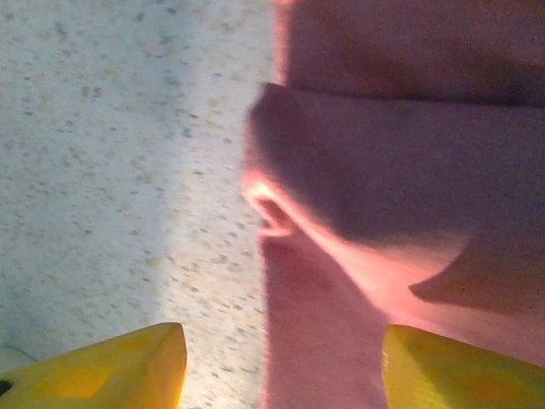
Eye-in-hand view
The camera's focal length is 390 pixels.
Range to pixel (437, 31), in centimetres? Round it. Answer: Around 9 centimetres.
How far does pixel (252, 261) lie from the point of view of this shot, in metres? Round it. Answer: 0.14 metres.
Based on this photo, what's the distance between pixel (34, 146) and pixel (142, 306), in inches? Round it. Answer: Estimated: 4 inches.
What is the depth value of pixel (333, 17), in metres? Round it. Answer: Roughly 0.10 metres from the viewpoint.
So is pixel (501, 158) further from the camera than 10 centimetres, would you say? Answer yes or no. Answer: no
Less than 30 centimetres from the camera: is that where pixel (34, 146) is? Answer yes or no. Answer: yes
